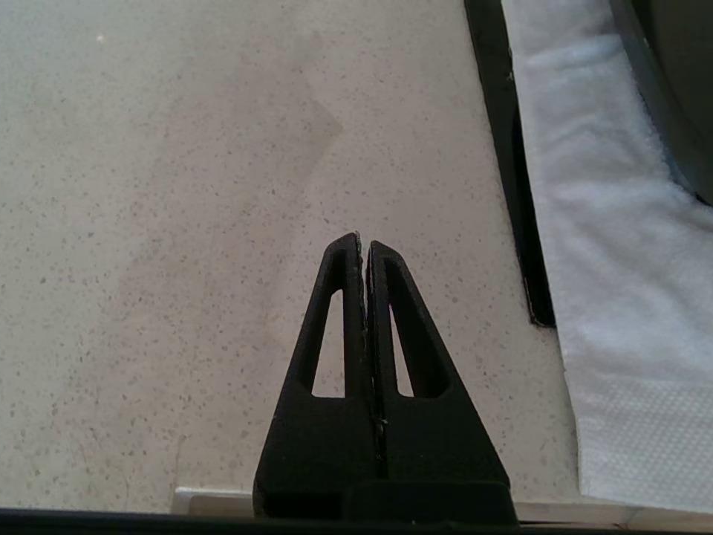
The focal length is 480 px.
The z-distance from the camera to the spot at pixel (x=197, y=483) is 25.9 cm.
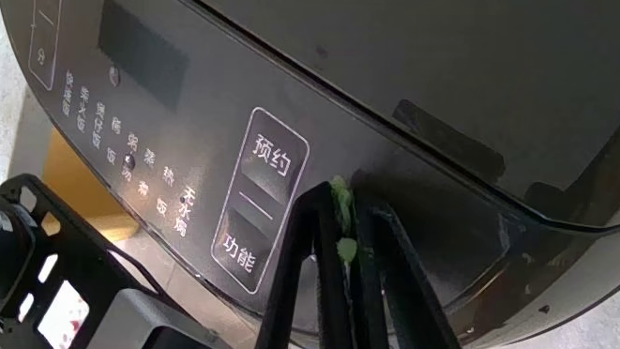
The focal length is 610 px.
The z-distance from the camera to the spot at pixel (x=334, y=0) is 12.5 cm.
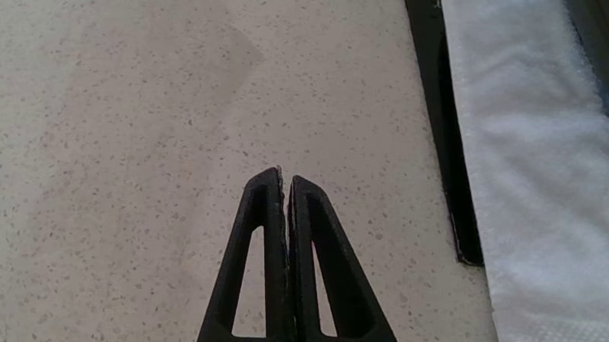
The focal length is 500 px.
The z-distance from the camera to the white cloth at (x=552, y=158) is 33.5 cm.
